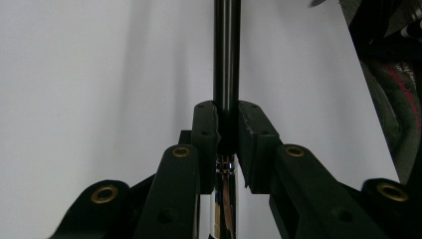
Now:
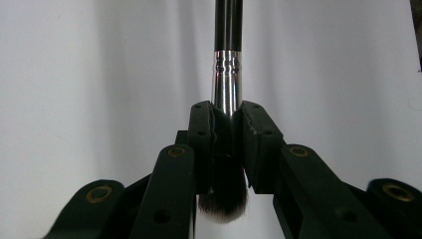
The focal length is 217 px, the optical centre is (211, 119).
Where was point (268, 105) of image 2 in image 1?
[250, 228]
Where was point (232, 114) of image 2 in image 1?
moved
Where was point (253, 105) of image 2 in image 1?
on the gripper
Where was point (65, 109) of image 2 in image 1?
[30, 209]
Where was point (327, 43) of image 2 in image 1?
hidden
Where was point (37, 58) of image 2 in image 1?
[21, 151]
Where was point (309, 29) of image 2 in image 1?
hidden
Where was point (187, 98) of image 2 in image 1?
hidden
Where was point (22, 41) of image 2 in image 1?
[13, 133]
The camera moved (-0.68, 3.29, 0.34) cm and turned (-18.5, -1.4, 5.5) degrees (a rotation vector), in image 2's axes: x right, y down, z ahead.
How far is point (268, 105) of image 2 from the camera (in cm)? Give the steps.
Match in image 1: (250, 228)
Lens distortion: small
With the camera's turn undone = (250, 228) rotated by (18.5, 1.4, -5.5) degrees = (258, 147)
Parallax in y = 147 - 105 = 42 px
Pixels from centre = 147 - 119 = 28 px
Depth = (focal length * move down - pixels from centre * move ahead) / parallax = (217 * 3.29 - 28 * 0.34) / 42 = (713.93 - 9.52) / 42 = 704.41 / 42 = 16.8 cm
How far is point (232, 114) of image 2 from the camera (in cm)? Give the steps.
Match in image 1: it moved, so can't triangulate
Depth by eye: about 9.4 cm
